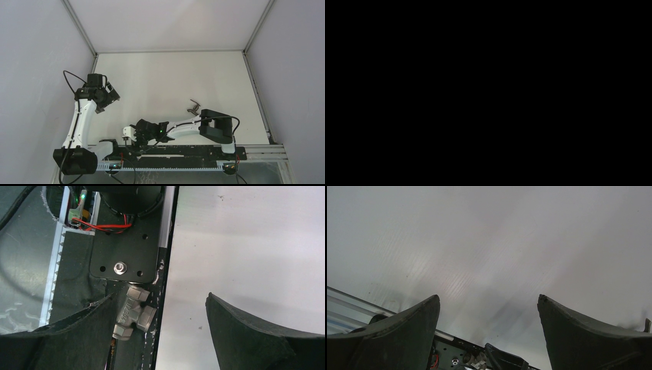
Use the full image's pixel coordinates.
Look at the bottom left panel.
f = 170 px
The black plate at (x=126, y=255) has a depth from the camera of 17.7 centimetres.
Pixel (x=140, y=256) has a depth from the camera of 17.7 centimetres.
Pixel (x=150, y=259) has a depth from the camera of 17.7 centimetres.
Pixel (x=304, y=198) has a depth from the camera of 19.0 centimetres.
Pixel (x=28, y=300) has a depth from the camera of 18.0 centimetres.
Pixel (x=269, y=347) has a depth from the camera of 6.1 centimetres.
